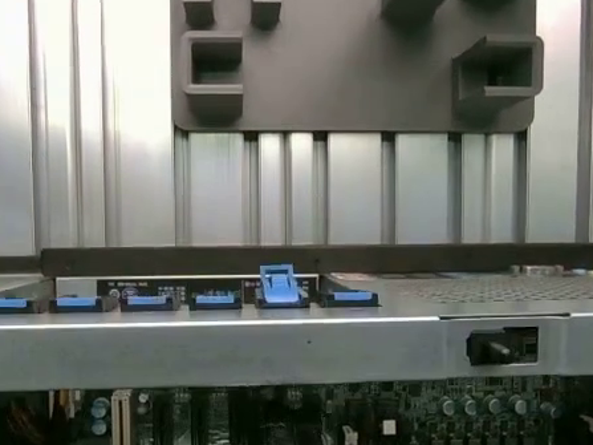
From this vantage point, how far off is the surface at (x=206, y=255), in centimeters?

29

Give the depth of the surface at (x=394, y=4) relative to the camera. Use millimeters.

299

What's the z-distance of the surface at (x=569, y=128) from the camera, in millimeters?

329

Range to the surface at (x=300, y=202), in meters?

0.31

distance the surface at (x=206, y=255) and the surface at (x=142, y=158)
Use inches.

3

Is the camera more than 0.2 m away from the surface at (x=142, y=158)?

Yes

